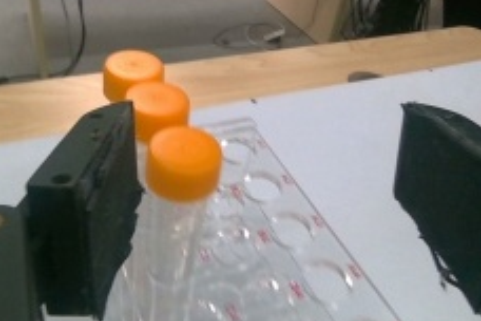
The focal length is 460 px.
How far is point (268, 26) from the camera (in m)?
2.105
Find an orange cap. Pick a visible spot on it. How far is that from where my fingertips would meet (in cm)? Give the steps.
Where the fingertips would meet: at (261, 136), depth ~ 11.2 cm
Orange cap: at (186, 148), depth ~ 12.5 cm
Ahead = object depth - fingertip depth = 12.5 - 11.2 = 1.3 cm
Right of the fingertips ~ -1.9 cm
Down from the fingertips ~ 0.4 cm
Straight-line distance = sqrt(ahead**2 + right**2 + down**2) = sqrt(1.3**2 + (-1.9)**2 + 0.4**2) = 2.3 cm
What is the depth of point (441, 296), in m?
0.241
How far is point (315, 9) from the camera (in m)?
1.931
